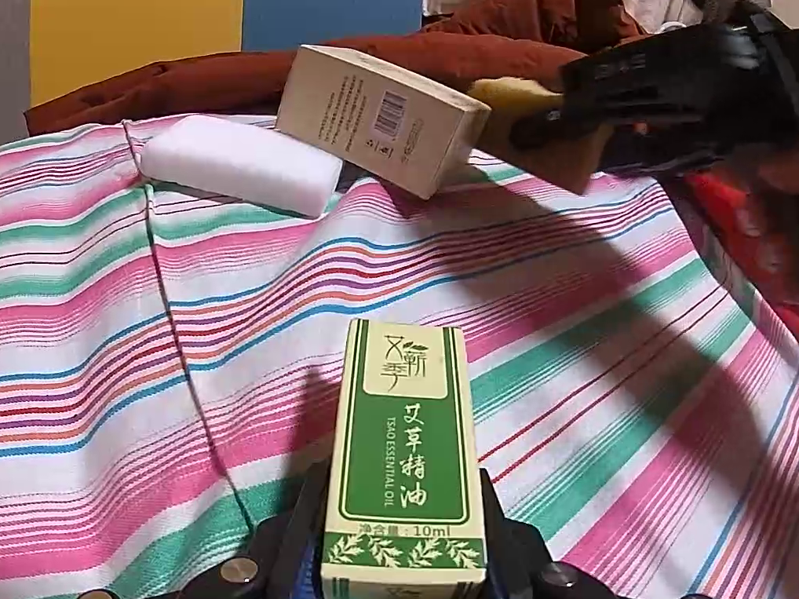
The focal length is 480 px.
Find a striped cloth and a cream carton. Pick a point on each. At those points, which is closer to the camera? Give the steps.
Striped cloth: pixel (82, 370), depth ≈ 13.9 cm
Cream carton: pixel (404, 526), depth ≈ 8.9 cm
Depths: 8.9 < 13.9
Answer: cream carton
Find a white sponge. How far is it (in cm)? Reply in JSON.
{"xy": [208, 154], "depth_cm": 20.5}
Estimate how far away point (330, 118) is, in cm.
22.4
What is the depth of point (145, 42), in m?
0.595
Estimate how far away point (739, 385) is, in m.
0.196
